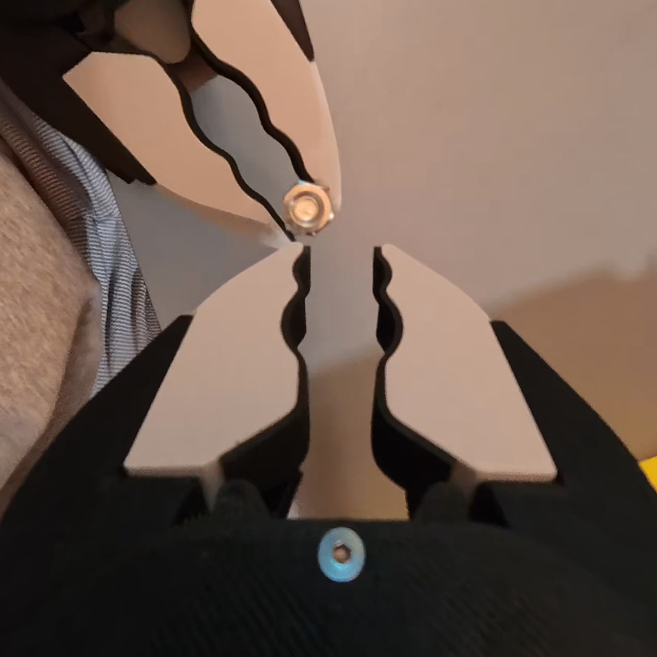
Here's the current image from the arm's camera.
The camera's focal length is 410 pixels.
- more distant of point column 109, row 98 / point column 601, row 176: point column 601, row 176
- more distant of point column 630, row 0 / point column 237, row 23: point column 630, row 0
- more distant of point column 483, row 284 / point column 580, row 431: point column 483, row 284
